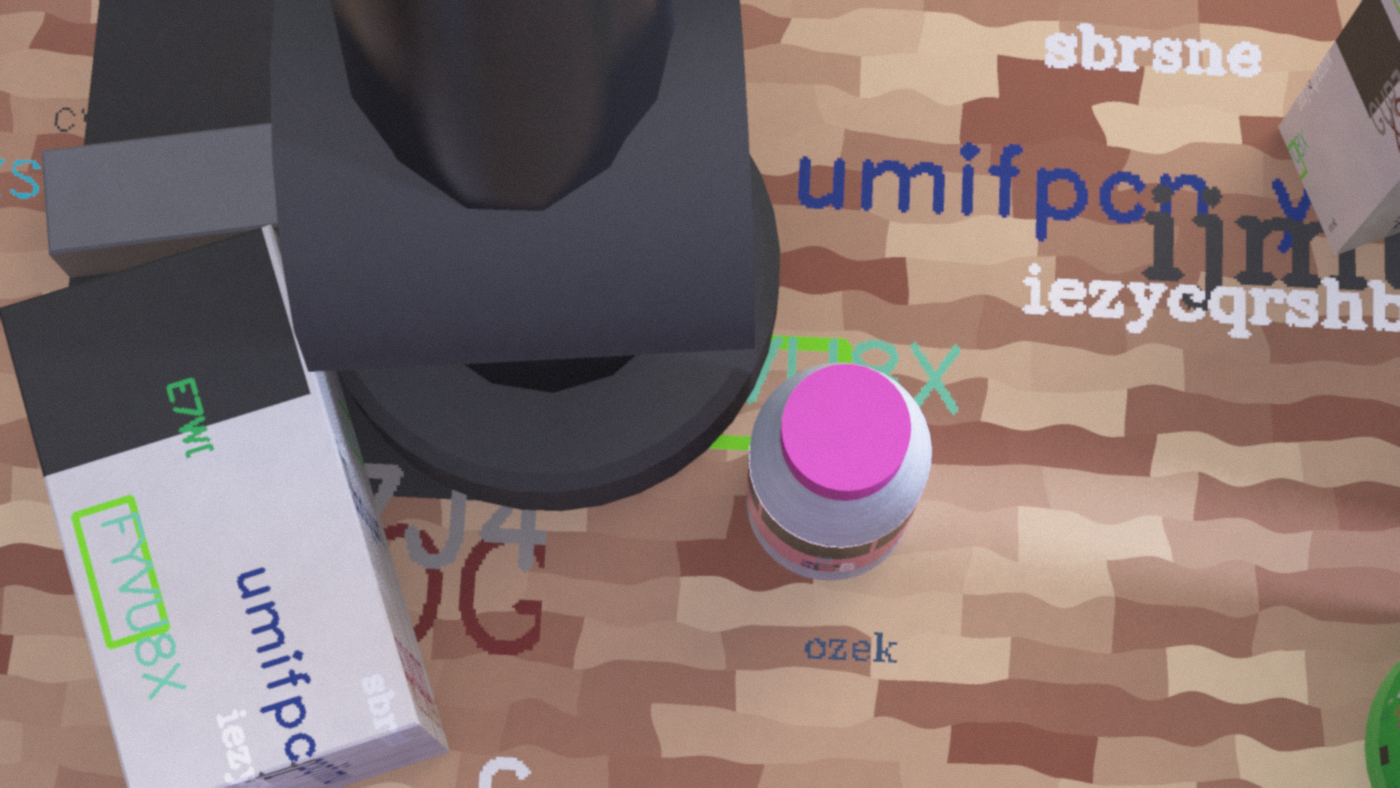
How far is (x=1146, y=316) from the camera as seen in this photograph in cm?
70.2

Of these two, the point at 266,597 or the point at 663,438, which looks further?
the point at 663,438

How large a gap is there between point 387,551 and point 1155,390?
0.683ft

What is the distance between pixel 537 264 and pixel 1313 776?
26.1cm

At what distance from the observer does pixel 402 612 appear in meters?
0.663

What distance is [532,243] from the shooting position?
0.551 m

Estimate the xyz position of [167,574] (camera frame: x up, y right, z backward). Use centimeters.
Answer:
(-4.2, -12.5, -61.2)

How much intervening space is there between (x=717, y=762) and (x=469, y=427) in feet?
0.356

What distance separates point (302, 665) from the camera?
60.8 cm

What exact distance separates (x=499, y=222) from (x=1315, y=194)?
0.850 feet

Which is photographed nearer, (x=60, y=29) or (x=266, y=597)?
(x=266, y=597)

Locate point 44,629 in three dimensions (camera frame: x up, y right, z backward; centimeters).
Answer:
(-6.2, -17.2, -68.5)

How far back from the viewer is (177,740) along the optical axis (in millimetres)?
604

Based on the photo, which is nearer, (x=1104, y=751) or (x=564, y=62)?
(x=564, y=62)

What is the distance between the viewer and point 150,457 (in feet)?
2.030

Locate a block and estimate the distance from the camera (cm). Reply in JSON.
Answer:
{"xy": [155, 196], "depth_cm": 68.5}

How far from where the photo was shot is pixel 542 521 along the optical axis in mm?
691

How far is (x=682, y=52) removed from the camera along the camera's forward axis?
54.9cm
